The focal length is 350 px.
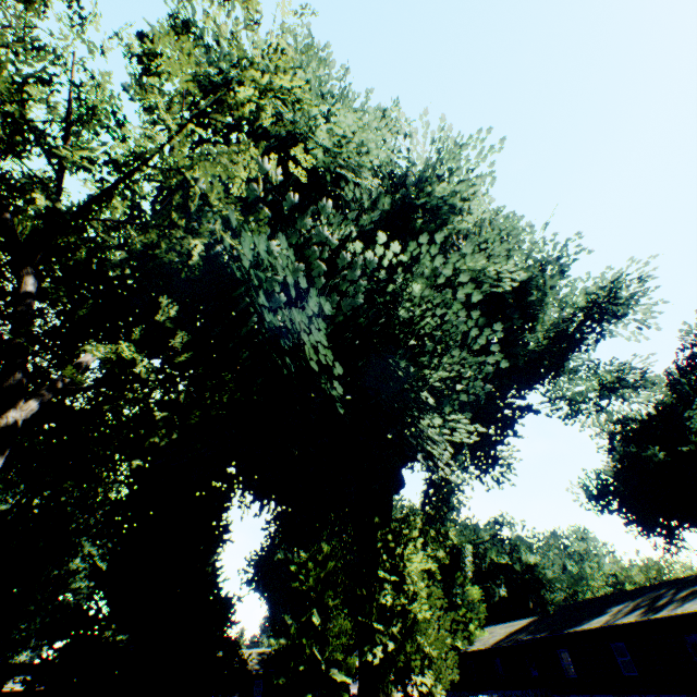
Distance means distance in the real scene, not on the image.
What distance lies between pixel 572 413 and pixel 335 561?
32.3 meters

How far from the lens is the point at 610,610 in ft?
83.2

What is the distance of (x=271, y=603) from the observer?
68.6 meters

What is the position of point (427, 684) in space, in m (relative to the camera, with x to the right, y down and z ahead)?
(2.59, 11.01, 11.42)

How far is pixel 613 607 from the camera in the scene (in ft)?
84.3

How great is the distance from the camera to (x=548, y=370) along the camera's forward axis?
28.0m

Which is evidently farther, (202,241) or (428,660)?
(428,660)

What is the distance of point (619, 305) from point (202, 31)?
2890 centimetres

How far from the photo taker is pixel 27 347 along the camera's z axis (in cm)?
788

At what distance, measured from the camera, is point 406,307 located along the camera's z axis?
52.6ft

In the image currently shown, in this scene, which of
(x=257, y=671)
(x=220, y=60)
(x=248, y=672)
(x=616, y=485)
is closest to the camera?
(x=220, y=60)

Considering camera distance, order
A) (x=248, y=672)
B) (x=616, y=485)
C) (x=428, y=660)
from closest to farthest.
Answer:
(x=428, y=660) → (x=616, y=485) → (x=248, y=672)

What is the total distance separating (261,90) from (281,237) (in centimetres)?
367

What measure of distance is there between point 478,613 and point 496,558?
33.1 feet

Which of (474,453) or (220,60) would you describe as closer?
(220,60)

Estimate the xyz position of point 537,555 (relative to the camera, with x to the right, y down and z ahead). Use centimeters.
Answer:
(2892, 3176, 5334)

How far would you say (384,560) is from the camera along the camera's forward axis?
13039mm

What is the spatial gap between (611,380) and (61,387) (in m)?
32.0

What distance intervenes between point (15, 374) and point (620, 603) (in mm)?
37456

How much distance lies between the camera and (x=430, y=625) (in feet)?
39.8

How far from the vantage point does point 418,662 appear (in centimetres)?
1141

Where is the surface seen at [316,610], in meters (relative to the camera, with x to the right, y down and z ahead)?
(-3.58, 29.15, 38.78)
